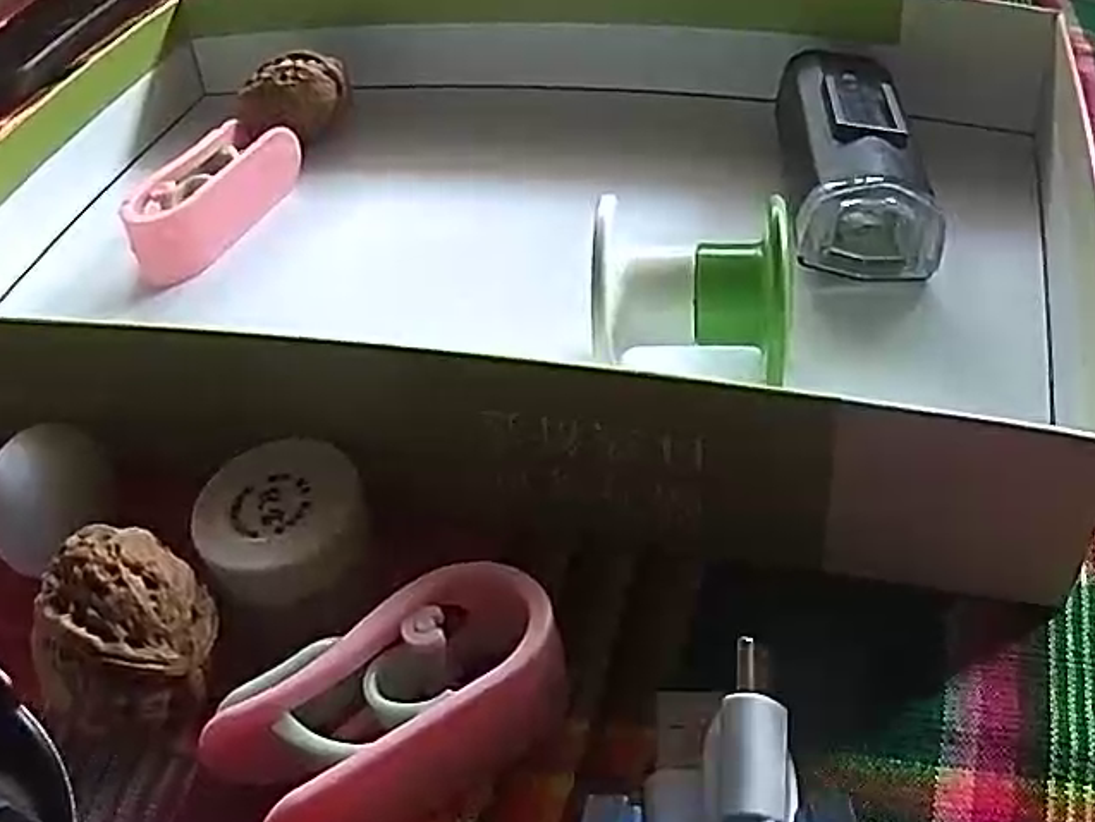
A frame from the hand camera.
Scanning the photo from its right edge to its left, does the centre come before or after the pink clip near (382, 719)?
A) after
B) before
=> B) before
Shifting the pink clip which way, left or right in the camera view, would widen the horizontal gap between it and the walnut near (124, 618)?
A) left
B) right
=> B) right
